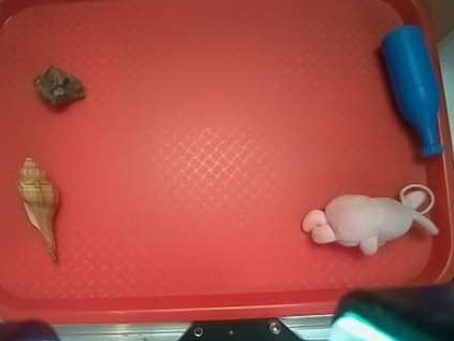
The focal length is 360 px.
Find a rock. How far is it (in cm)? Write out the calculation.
Position in the image: (57, 85)
Endpoints: (37, 77), (81, 99)
Size in pixels = √((81 − 37)² + (99 − 77)²) = 49 px
True size ≈ 3.8 cm
Depth = focal length × true size ÷ size in pixels = 360 × 3.8 ÷ 49 = 27.9 cm
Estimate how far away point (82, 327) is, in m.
0.287
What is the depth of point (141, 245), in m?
0.289
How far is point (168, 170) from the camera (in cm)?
29.5
